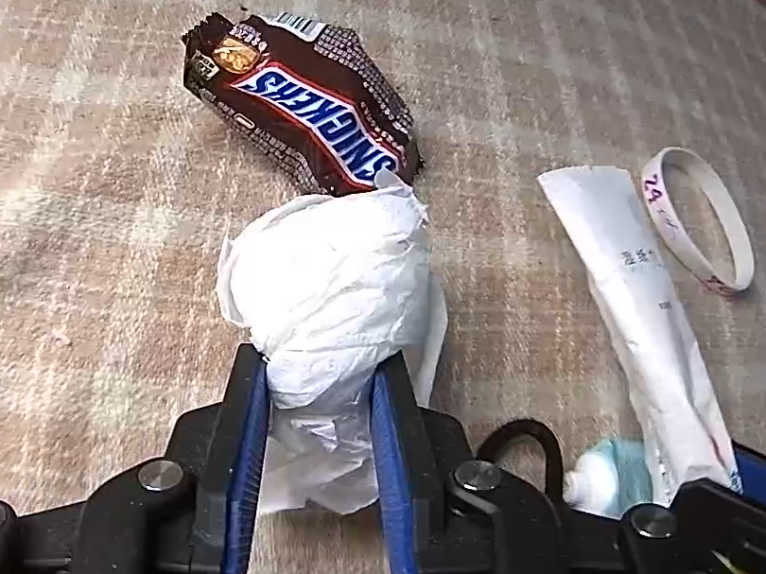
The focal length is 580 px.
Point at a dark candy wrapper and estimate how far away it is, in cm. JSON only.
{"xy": [294, 82], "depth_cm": 16.8}
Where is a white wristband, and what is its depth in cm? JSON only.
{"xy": [652, 181], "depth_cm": 21.6}
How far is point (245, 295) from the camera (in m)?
0.119
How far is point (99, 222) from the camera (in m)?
0.157
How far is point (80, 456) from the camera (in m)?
0.130
